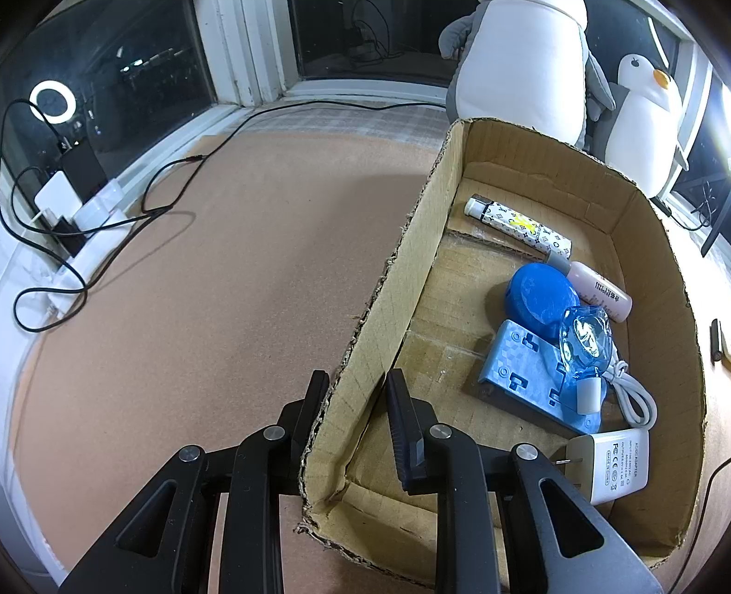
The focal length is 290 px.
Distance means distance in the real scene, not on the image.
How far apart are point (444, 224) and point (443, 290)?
51 mm

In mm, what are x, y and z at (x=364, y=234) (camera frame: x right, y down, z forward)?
(-1, -43, 192)

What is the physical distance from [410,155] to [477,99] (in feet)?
0.37

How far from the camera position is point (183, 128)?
1.055 feet

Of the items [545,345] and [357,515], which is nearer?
[357,515]

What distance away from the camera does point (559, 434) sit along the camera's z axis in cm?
10.7

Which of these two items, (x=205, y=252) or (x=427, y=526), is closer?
(x=427, y=526)

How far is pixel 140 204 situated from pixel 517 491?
396 millimetres

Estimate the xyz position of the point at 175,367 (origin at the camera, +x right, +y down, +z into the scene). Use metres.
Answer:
(-0.115, 0.042, 0.141)

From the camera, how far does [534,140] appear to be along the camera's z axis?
17.4cm

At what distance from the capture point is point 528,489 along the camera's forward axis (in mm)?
50

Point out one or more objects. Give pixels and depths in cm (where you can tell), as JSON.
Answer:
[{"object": "blue round case", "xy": [539, 296], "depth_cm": 13.8}, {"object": "white power strip", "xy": [110, 242]}, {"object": "clear blue bottle", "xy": [585, 349]}, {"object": "pink tube", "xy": [601, 294], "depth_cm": 13.5}, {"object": "cardboard box", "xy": [661, 275]}, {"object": "patterned lighter", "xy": [518, 224], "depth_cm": 17.0}]

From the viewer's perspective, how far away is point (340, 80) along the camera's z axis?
1.269ft

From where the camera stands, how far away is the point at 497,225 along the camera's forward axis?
0.18m

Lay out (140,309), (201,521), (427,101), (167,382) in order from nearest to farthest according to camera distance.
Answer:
(201,521) < (167,382) < (140,309) < (427,101)

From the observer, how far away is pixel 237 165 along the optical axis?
266 mm

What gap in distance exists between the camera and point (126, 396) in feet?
0.42

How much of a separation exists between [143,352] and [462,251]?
22.5 cm
